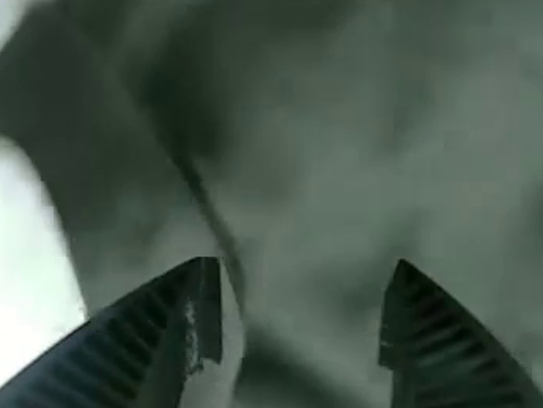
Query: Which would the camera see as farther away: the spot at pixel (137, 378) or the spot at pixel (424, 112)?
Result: The spot at pixel (424, 112).
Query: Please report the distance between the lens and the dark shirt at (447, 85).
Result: 15.7 cm.
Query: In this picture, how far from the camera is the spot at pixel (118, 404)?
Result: 9.5 cm.
